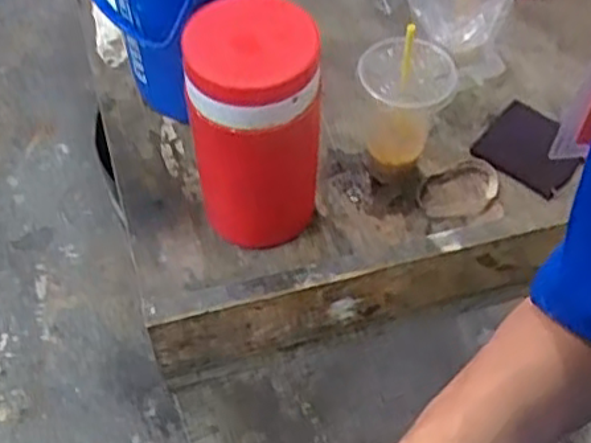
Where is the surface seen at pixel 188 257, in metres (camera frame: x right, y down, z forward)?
(-0.110, 0.037, 0.801)

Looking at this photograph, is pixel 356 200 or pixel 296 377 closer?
pixel 356 200

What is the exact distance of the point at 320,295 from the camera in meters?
0.715

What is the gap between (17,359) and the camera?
1.651 metres

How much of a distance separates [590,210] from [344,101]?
0.572 meters

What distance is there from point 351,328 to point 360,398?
0.951 metres

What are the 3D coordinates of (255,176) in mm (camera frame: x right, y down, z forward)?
(-35, -40, 697)

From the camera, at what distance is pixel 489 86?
0.927 meters

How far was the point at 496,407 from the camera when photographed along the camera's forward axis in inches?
15.97

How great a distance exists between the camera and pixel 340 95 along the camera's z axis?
0.941m

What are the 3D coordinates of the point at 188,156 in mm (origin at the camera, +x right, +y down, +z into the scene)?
(-121, -73, 883)

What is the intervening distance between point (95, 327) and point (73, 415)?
198 mm

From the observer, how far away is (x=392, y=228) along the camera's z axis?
0.820m

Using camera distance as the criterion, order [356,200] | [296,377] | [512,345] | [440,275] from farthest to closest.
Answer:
1. [296,377]
2. [356,200]
3. [440,275]
4. [512,345]

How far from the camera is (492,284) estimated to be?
0.798 m

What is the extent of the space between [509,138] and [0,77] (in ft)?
5.070

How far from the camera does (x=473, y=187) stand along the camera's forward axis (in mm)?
847

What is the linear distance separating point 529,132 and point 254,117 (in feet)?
1.301

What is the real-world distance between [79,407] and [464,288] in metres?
1.067

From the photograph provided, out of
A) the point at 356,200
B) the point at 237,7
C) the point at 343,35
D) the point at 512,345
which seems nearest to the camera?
the point at 512,345

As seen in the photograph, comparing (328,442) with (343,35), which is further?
(328,442)

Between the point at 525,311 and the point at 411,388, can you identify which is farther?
the point at 411,388

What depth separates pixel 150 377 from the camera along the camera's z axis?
1.614m
